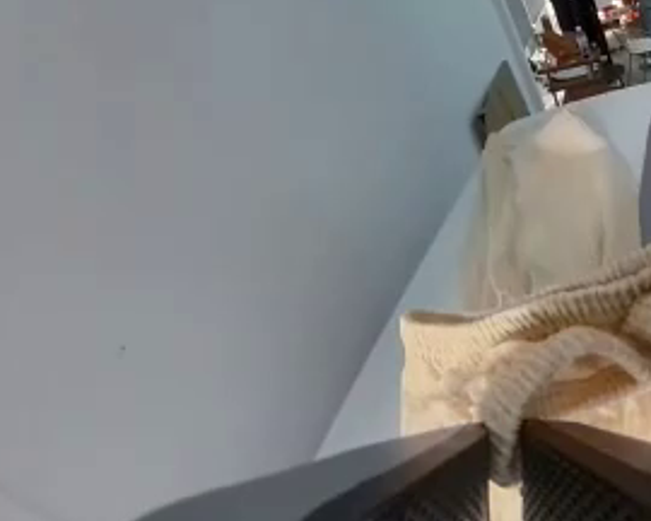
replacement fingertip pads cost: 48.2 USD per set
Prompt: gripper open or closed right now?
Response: It looks almost closed, with the jaws close together around a bit of the fabric.

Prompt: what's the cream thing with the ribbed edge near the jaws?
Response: It's a piece of cream fabric with a ribbed, gathered band.

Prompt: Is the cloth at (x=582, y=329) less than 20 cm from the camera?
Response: yes

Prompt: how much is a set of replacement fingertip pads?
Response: 48.2 USD

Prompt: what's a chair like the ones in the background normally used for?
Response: It's normally used for sitting on.

